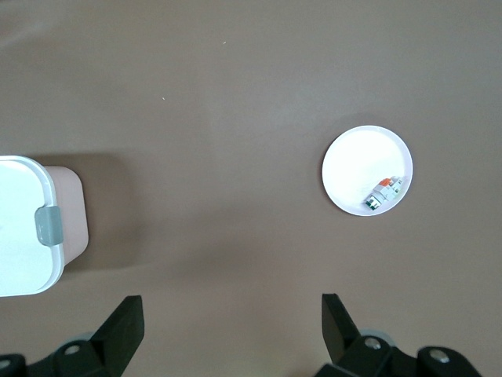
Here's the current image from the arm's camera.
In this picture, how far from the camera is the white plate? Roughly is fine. Around 25 in.
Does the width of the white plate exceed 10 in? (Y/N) N.
